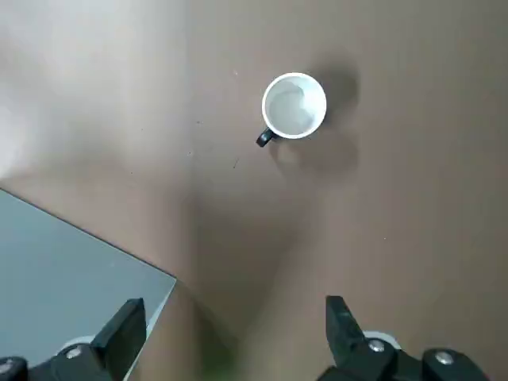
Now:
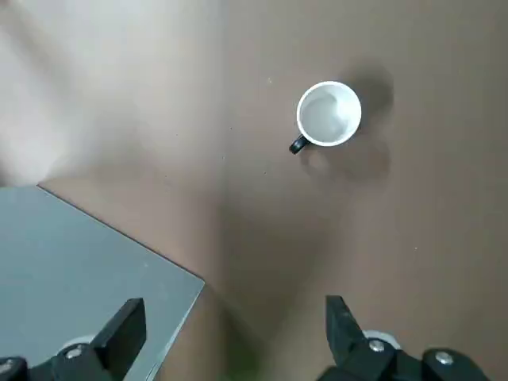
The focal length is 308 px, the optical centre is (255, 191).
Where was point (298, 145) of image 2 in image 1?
[265, 138]
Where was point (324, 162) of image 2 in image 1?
[292, 155]
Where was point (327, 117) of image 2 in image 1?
[293, 109]
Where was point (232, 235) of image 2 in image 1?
[203, 231]
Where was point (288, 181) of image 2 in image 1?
[257, 175]
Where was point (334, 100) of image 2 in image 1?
[300, 92]
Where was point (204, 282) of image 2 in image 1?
[176, 281]
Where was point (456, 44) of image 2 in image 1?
[418, 37]
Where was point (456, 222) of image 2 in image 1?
[422, 212]
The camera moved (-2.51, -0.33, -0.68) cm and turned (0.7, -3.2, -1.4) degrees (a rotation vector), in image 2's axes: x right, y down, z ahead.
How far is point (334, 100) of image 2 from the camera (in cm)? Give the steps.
Match in image 1: (300, 92)
Lens distortion: small
Corrected for the turn = (300, 92) rotated by (-0.7, 3.2, 1.4) degrees = (320, 97)
Shift in x = 320 - 334 = -14 px
Pixels from centre = 320 - 255 = 65 px
Depth = (focal length * move right - pixels from centre * move ahead) / shift = (308 * (-2.51) - 65 * (-0.68)) / (-14) = (-773.08 - (-44.2)) / (-14) = -728.88 / (-14) = 52.1 cm
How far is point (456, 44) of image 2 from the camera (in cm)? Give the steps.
Match in image 1: (418, 37)
Lens distortion: small
Corrected for the turn = (418, 37) rotated by (-0.7, 3.2, 1.4) degrees = (443, 41)
Shift in x = 443 - 456 = -13 px
Pixels from centre = 443 - 255 = 188 px
Depth = (focal length * move right - pixels from centre * move ahead) / shift = (308 * (-2.51) - 188 * (-0.68)) / (-13) = (-773.08 - (-127.84)) / (-13) = -645.24 / (-13) = 49.6 cm
